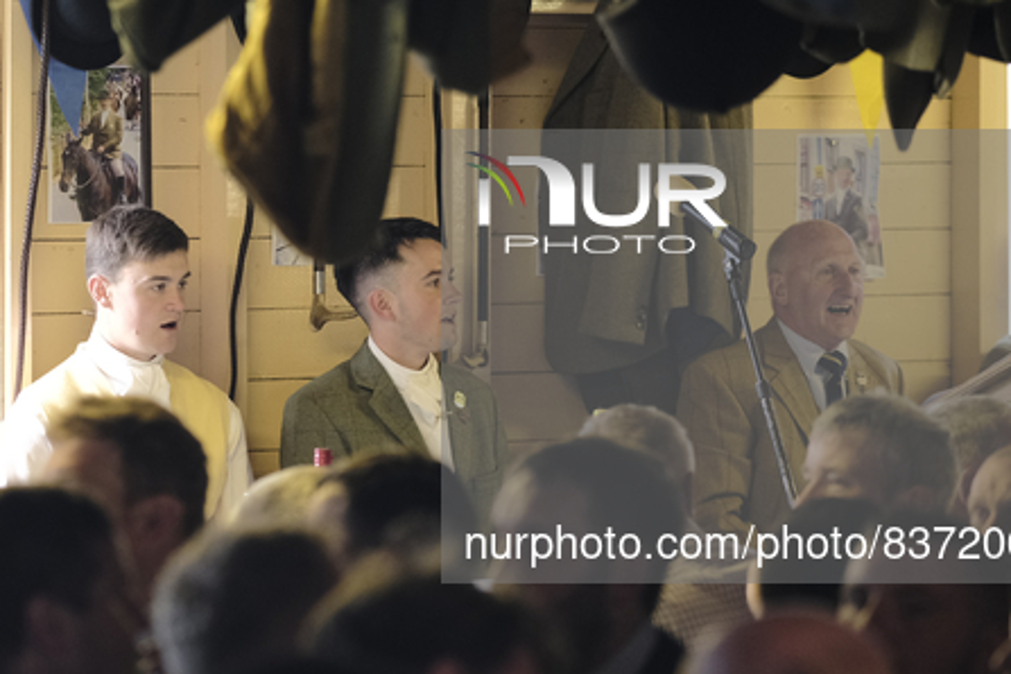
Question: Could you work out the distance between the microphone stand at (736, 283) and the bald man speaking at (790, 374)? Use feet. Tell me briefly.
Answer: Approximately 0.8ft.

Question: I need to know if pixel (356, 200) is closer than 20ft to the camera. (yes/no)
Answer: Yes

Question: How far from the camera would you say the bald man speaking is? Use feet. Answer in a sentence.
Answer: Its depth is about 15.6ft.

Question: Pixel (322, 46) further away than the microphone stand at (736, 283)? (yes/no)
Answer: No

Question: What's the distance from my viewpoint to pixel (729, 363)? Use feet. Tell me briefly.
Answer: Estimated at 15.6ft.

